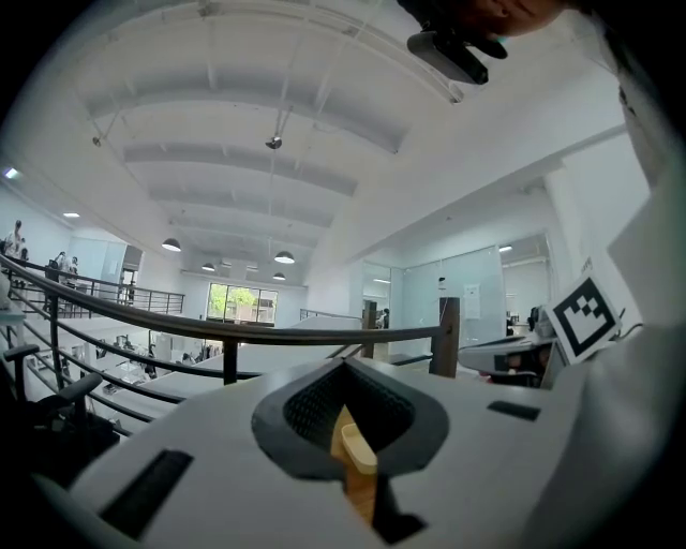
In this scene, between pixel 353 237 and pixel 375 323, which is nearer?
pixel 375 323

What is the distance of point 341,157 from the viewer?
2578 mm

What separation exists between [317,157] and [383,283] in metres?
3.56

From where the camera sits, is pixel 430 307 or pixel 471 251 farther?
pixel 430 307

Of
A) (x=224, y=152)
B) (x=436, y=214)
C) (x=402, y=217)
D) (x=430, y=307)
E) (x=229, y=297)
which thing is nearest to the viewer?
(x=436, y=214)

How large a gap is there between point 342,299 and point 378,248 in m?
1.71

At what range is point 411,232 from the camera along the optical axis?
2034 mm

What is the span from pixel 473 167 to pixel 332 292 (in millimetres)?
3982

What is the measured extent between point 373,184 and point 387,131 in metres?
0.95

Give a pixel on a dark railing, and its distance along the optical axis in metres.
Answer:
(214, 327), 0.568 metres

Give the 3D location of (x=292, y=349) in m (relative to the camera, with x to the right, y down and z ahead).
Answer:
(-0.688, 0.992, 2.099)

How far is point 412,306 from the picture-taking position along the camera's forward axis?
3.96 metres

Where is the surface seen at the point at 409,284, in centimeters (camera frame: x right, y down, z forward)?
(181.9, 18.5, 412.5)

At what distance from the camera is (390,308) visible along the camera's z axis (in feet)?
13.33

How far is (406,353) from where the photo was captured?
11.710 ft

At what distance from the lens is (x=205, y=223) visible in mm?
3992

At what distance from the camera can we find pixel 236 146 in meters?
2.17

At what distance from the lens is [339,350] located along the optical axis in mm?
2288
